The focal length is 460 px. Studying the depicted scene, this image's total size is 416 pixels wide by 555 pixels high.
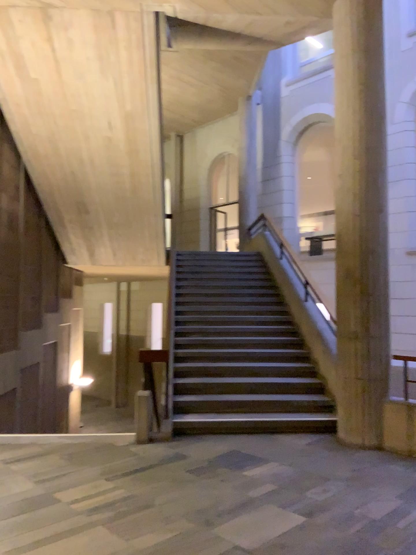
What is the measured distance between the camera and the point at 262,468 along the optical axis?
4.03m

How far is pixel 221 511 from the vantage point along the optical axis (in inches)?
126

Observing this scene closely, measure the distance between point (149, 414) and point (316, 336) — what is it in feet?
6.41

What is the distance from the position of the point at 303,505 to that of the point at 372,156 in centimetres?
344

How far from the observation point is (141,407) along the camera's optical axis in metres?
4.82

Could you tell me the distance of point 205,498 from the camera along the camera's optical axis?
3.42 m

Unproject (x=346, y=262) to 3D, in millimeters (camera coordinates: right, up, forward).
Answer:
(1444, 94, 4789)

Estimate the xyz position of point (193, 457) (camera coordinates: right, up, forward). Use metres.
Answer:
(-0.13, -1.73, 4.32)

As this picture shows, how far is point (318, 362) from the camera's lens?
4938 mm

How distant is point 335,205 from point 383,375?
179 centimetres

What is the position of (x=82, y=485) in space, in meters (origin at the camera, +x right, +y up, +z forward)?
(-0.98, -1.69, 3.64)

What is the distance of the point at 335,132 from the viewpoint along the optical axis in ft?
16.3

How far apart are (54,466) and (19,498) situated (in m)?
0.66

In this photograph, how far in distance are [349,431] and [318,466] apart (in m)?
0.80

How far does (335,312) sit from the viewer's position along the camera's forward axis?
484 cm

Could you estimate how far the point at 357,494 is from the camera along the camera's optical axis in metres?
3.51

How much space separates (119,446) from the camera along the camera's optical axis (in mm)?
4641
